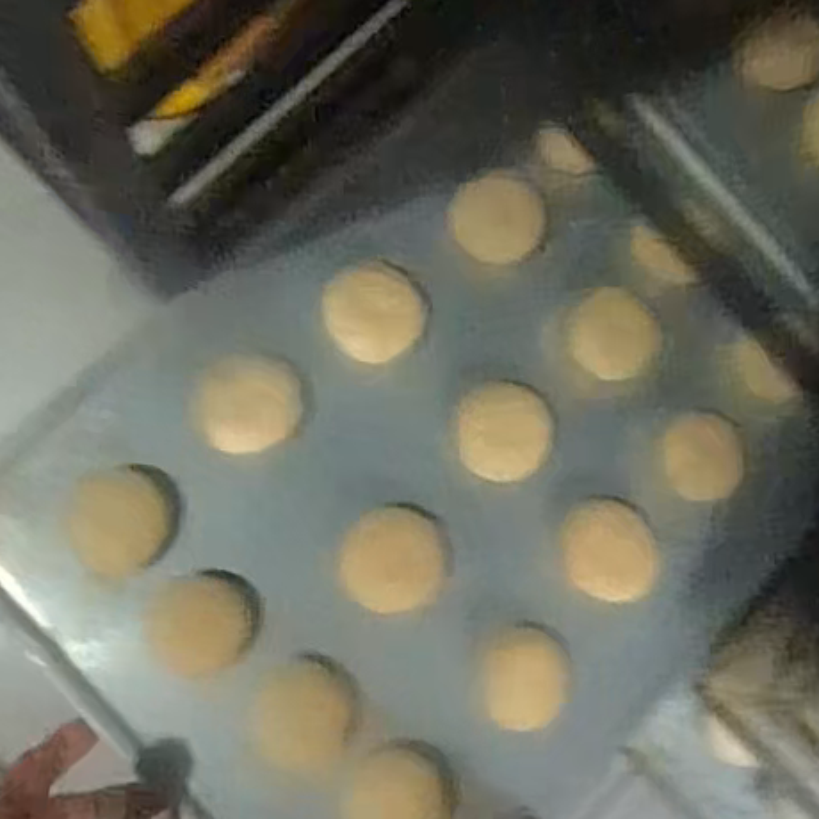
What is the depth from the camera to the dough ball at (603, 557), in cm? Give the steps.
Opposite edges: (609, 498), (609, 603)
Real size across the line of sight ≈ 5.7 cm
Apparent size = 603 - 498 = 105 px
Focal length ≈ 1000 px
Distance = focal length * real size / apparent size = 1000 * 5.7 / 105 = 54.3 cm
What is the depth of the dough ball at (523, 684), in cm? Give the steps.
Opposite edges: (523, 624), (523, 731)
Real size across the line of sight ≈ 5.7 cm
Apparent size = 731 - 624 = 107 px
Distance = focal length * real size / apparent size = 1000 * 5.7 / 107 = 53.3 cm
